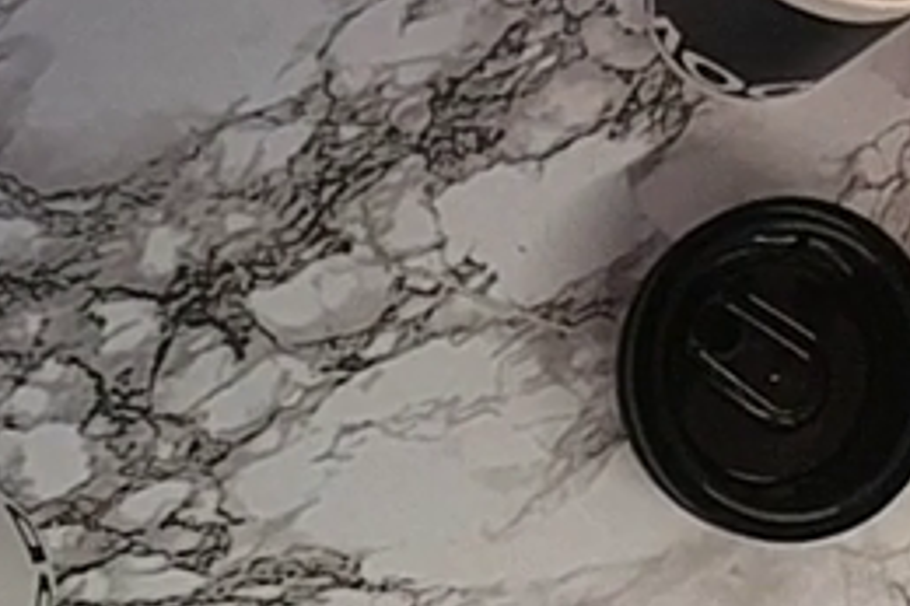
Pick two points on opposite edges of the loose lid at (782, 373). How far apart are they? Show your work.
Physical size ≈ 8.9 cm
Endpoints: (782, 197), (782, 541)
Apparent size = 541 - 197 = 344 px
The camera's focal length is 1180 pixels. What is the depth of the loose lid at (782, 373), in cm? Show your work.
Depth = focal length * physical size / apparent size = 1180 * 8.9 / 344 = 30.5 cm
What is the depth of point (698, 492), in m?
0.283
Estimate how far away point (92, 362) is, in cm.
32.9
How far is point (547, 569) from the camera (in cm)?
31.2
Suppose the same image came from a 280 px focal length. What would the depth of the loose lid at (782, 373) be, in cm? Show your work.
Depth = focal length * physical size / apparent size = 280 * 8.9 / 344 = 7.2 cm
